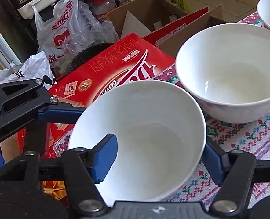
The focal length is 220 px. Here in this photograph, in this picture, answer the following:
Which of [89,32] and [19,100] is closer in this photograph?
[19,100]

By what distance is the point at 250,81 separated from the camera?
0.690 feet

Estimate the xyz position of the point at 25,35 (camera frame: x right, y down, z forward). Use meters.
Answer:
(-0.671, -0.425, 1.210)

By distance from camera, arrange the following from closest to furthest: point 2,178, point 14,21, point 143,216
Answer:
point 143,216
point 2,178
point 14,21

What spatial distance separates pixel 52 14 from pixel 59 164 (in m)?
1.204

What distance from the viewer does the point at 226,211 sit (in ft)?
0.175

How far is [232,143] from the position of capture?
19.2cm

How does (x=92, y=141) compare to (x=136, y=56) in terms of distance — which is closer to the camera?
(x=92, y=141)

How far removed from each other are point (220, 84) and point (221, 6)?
0.606 meters

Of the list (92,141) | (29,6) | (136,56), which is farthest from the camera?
(29,6)

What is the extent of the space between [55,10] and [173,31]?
0.564 m

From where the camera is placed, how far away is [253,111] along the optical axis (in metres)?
0.163

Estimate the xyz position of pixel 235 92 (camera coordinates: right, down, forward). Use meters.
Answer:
(0.102, -0.016, 0.217)

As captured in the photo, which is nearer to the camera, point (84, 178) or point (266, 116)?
point (84, 178)

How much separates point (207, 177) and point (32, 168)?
14.8 centimetres

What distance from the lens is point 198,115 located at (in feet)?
0.472

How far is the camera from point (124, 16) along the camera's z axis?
37.60 inches

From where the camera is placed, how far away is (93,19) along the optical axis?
100.7cm

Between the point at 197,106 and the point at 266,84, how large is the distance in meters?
0.102

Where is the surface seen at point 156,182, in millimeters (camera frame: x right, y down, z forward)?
(14, 52, 155)

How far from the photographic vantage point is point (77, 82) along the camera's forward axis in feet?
1.885

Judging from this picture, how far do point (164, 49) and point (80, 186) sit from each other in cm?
65.2

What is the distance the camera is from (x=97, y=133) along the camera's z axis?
179mm
